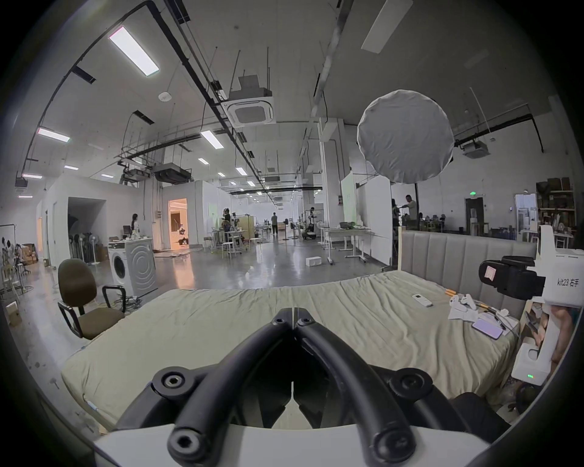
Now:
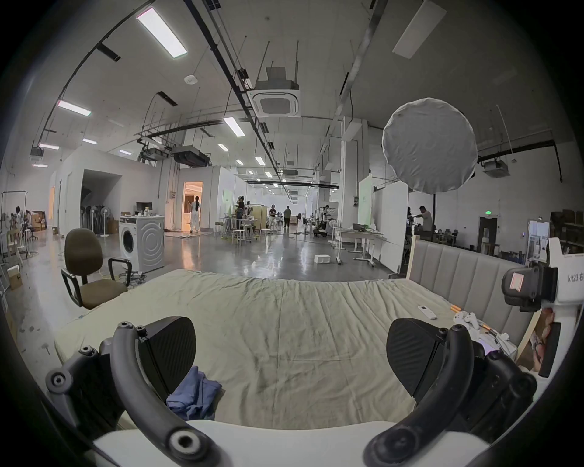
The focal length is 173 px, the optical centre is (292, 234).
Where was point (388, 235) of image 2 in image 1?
[375, 229]
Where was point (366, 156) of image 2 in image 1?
[346, 154]
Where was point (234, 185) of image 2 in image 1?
[218, 198]
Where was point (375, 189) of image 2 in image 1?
[358, 185]
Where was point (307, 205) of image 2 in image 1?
[293, 209]
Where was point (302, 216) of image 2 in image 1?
[289, 221]
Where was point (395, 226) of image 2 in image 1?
[381, 219]
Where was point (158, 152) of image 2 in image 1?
[139, 173]
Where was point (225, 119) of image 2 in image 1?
[203, 133]
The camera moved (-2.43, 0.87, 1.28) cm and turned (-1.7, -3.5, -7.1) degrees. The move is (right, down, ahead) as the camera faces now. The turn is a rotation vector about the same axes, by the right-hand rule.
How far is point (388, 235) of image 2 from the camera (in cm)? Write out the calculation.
Match in image 1: (375, 229)
Lens distortion: too large to triangulate
Depth by eye ~ 329.8 cm
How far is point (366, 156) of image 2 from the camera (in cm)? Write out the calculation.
Match in image 1: (346, 154)
Lens distortion: too large to triangulate
Depth by eye ~ 599.4 cm
